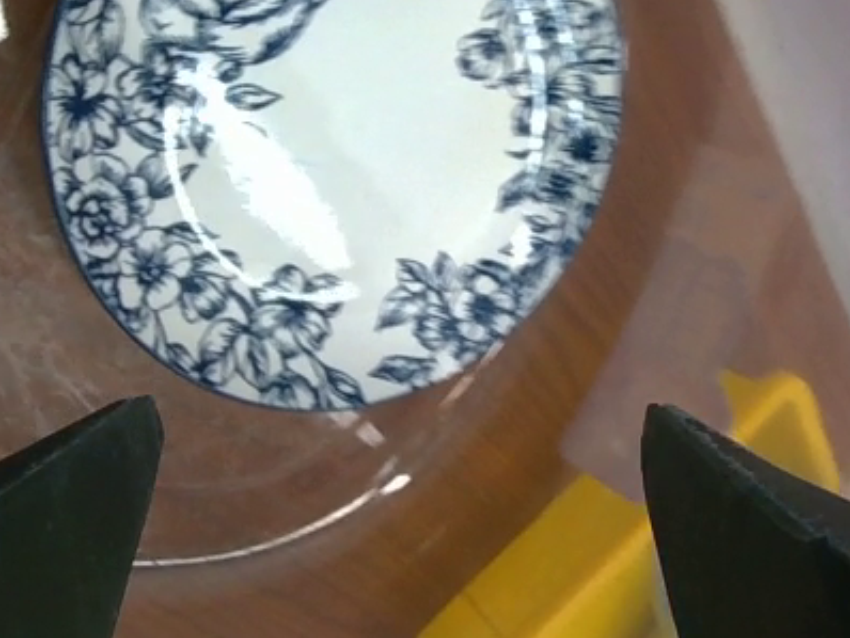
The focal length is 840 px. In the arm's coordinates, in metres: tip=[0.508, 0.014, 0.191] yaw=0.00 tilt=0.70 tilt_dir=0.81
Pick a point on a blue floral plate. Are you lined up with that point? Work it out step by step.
Blue floral plate: at (332, 92)
Spot straight below the gripper: (170, 205)
Offset right in the picture: about 0.059 m
Offset up in the picture: about 0.034 m
Picture right, in the arm's axes = (cos(yaw), sin(yaw)) = (cos(0.00), sin(0.00)) = (1.000, 0.000)
Picture up, in the arm's axes = (-sin(yaw), cos(yaw)) = (0.000, 1.000)
Move = offset right * picture right + offset up * picture up = 0.059 * (1.000, 0.000) + 0.034 * (0.000, 1.000) = (0.059, 0.034) m
Goal = tip + move = (0.508, 0.014) + (0.059, 0.034) = (0.567, 0.048) m
Length of the move = sqrt(0.059^2 + 0.034^2) = 0.068 m
Lined up (within 0.02 m)? 0.068 >= 0.02, so no
